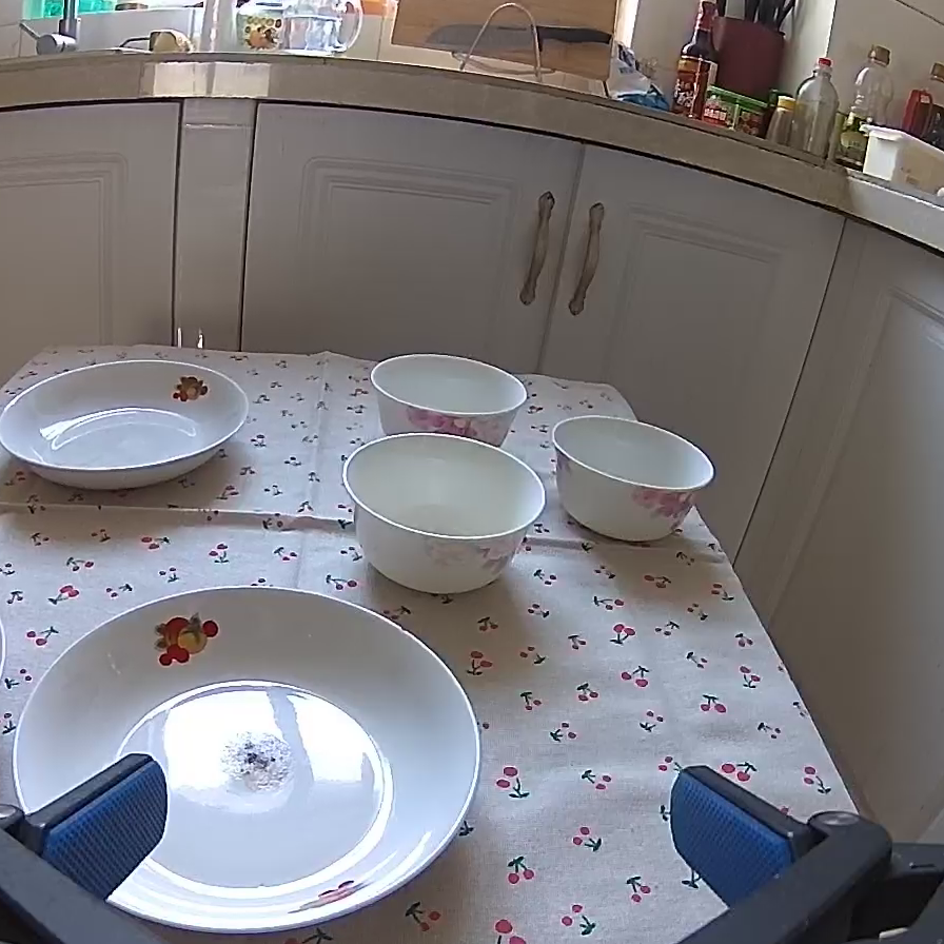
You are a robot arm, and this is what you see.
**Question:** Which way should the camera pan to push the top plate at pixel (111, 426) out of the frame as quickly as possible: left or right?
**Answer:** right

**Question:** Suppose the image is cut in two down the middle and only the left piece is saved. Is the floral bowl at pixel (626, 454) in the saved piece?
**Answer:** no

